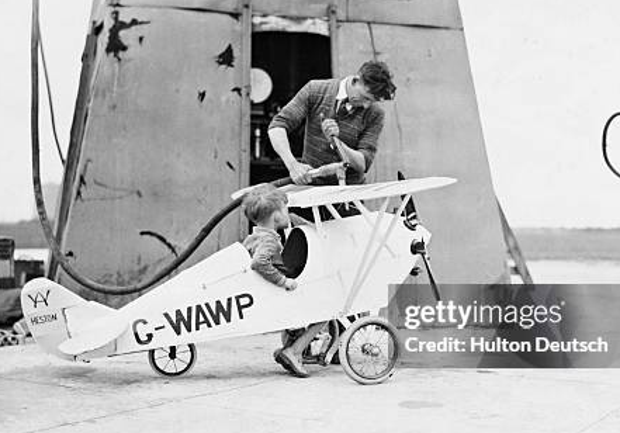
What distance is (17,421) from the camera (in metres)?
3.19

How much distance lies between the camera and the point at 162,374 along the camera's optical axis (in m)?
4.26

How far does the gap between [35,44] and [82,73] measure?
1998mm

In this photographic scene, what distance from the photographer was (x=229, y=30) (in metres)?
5.91

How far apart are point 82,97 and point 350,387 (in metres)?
3.11

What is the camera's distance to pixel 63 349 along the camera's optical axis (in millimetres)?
3875

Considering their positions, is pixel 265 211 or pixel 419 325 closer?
pixel 265 211

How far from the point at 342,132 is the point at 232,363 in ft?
4.51

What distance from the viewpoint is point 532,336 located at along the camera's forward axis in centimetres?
510

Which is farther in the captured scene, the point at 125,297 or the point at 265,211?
the point at 125,297

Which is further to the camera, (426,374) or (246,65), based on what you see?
(246,65)

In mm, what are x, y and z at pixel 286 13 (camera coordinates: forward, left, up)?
(6020, 165, 1404)

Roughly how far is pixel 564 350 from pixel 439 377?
1.05 metres

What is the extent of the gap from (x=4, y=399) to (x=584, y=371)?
9.21ft

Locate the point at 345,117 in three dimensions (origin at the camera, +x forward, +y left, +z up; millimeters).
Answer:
(4569, -185, 521)

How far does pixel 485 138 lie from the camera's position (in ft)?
20.1

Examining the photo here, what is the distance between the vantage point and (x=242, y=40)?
5905 mm

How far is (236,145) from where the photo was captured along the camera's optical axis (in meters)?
5.82

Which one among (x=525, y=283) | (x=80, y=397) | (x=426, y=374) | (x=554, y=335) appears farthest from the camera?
(x=525, y=283)

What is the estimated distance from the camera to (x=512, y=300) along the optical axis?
18.8 feet

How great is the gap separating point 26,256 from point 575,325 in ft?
13.3

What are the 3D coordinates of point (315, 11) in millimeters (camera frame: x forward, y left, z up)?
(6075, -39, 1427)

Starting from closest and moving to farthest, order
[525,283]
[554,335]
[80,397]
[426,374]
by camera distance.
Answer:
[80,397]
[426,374]
[554,335]
[525,283]
